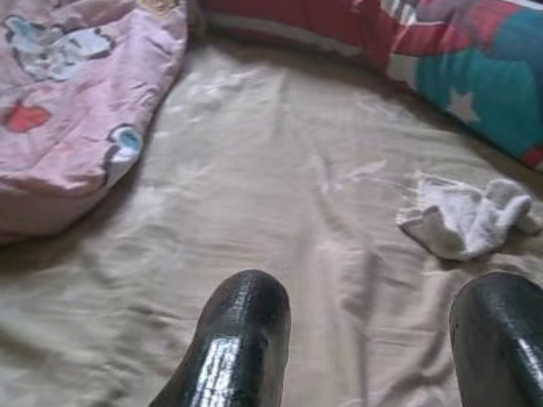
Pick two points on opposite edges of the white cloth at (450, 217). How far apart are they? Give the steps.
Actual size ≈ 19.1 cm
Edges: (398, 214), (541, 224)
Size in pixels = √((541 − 398)² + (224 − 214)²) = 143 px
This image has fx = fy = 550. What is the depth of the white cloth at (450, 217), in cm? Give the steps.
Depth = focal length × actual size ÷ size in pixels = 550 × 19.1 ÷ 143 = 73.5 cm
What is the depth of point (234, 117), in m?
0.819
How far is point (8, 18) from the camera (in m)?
0.872
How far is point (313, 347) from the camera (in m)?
0.526
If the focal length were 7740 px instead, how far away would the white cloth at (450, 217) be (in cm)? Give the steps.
Depth = focal length × actual size ÷ size in pixels = 7740 × 19.1 ÷ 143 = 1033.8 cm
